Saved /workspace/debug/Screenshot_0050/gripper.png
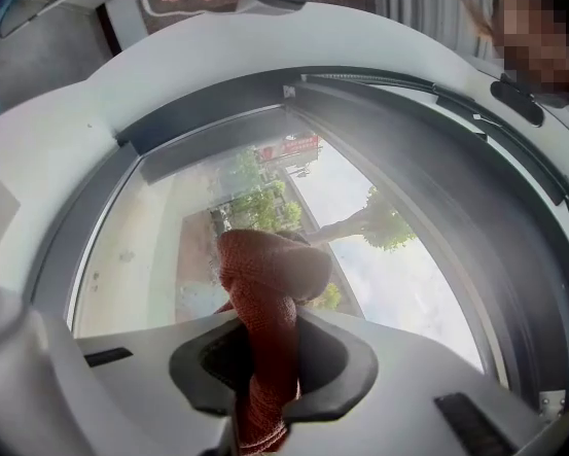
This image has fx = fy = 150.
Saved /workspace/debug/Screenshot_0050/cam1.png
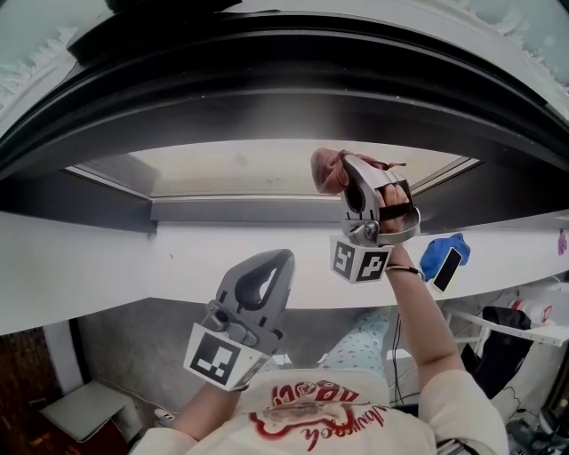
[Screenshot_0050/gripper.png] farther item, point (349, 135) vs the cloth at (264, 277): point (349, 135)
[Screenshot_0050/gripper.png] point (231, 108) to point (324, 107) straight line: 344 mm
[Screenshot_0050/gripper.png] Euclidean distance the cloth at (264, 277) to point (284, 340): 37 mm
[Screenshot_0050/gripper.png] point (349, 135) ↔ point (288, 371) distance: 317 mm
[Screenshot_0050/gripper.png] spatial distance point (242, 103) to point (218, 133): 137 mm
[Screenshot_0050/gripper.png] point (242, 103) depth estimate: 436 mm
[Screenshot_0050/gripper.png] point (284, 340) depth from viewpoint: 73 mm
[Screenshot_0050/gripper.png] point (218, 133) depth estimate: 483 mm
